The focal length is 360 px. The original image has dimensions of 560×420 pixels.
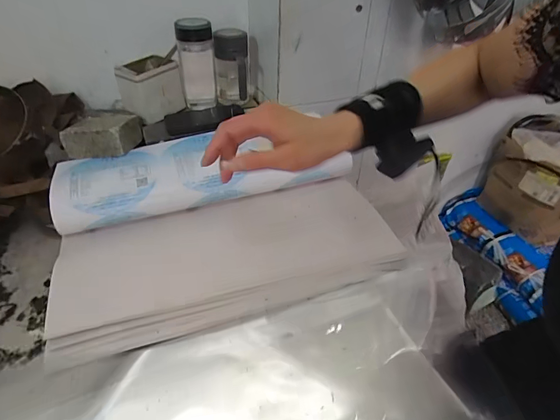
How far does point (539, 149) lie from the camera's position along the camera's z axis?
4.028 feet

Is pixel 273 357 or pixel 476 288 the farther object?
pixel 476 288

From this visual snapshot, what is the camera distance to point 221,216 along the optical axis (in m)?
0.60

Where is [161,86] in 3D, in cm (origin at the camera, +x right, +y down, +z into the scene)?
(-25.0, -26.2, 77.0)

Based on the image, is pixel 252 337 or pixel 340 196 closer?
pixel 252 337

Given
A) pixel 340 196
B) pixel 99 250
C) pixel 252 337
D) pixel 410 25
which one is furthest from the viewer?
pixel 410 25

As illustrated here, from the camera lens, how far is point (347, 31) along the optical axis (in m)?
0.75

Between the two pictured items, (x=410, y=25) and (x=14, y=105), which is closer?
(x=14, y=105)

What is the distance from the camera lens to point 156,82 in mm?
759

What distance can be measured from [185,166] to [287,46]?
33.7 cm

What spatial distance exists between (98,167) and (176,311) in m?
0.29

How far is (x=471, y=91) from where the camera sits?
411mm

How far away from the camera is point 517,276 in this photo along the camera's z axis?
126.6cm

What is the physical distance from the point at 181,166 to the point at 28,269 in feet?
0.86

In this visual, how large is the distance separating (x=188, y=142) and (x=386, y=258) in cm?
40.3

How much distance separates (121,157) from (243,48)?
1.283 feet

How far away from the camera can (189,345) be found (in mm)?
400

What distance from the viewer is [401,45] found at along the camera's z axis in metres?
0.82

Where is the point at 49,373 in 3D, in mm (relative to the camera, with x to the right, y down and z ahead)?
(-247, 175, 389)

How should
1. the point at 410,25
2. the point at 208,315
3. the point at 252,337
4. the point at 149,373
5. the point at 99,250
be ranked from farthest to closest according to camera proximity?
1. the point at 410,25
2. the point at 99,250
3. the point at 208,315
4. the point at 252,337
5. the point at 149,373

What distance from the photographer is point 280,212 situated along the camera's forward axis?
61.5cm

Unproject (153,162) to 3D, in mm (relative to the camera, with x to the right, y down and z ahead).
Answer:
(-207, -78, 598)

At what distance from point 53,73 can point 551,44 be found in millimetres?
843
